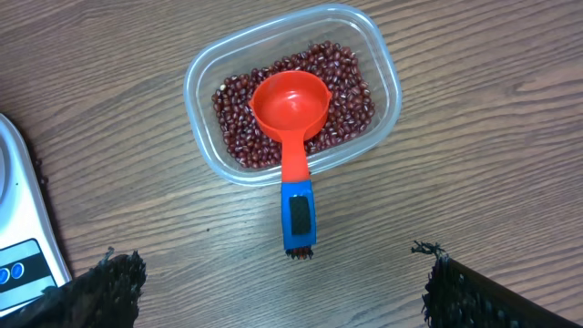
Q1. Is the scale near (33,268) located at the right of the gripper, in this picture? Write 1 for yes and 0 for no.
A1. 0

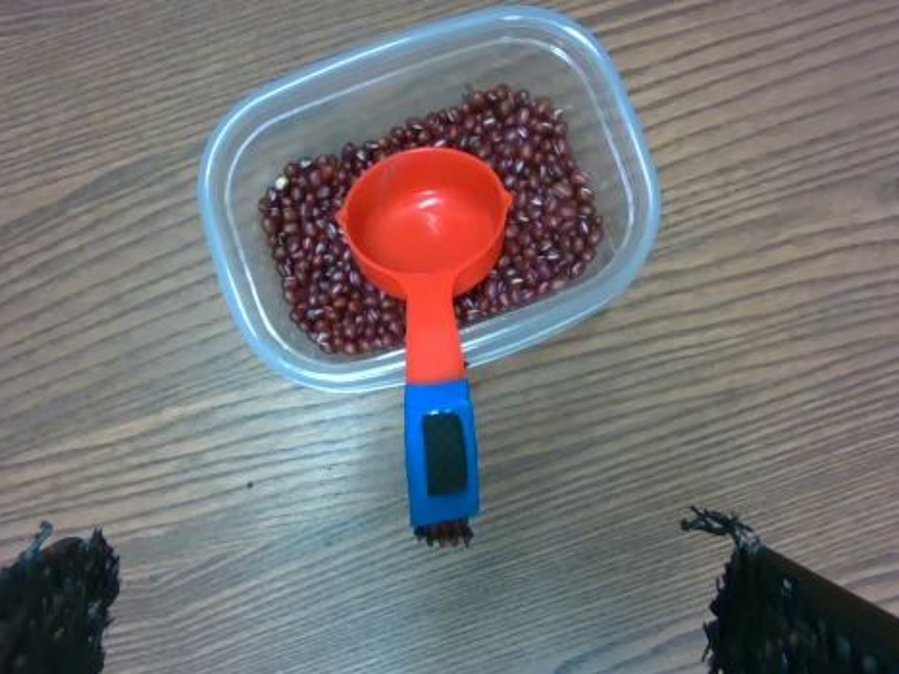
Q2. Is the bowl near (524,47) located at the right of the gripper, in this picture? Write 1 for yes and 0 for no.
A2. 1

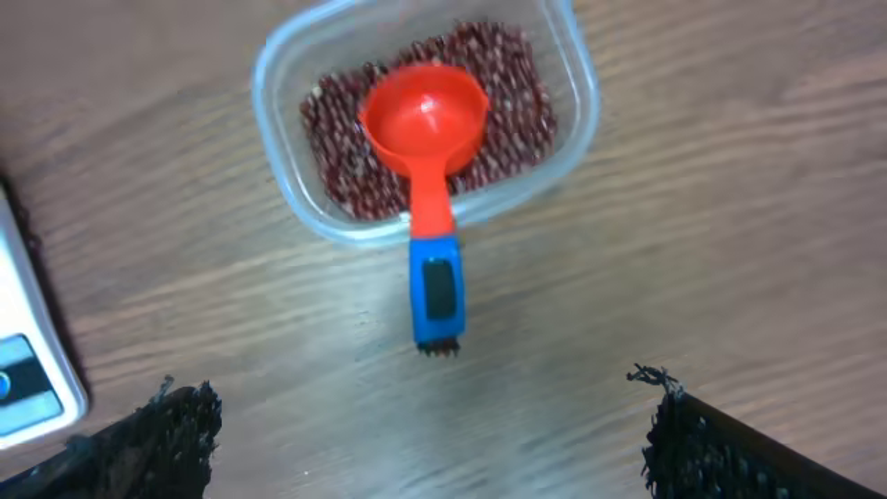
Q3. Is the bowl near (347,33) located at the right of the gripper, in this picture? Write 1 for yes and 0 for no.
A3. 0

